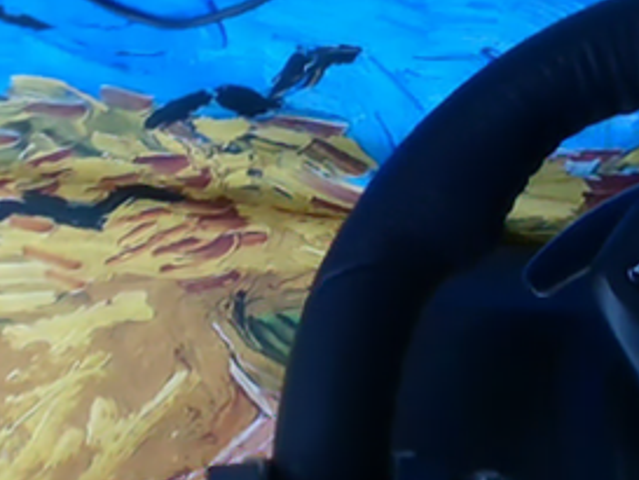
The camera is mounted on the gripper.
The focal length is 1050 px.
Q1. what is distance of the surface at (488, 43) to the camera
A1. The surface at (488, 43) sits about 36.8 centimetres away.

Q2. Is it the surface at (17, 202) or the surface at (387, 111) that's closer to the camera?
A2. The surface at (387, 111) is nearer.

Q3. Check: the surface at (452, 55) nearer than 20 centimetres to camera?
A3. no

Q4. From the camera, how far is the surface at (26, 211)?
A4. I'd estimate 46.1 centimetres.

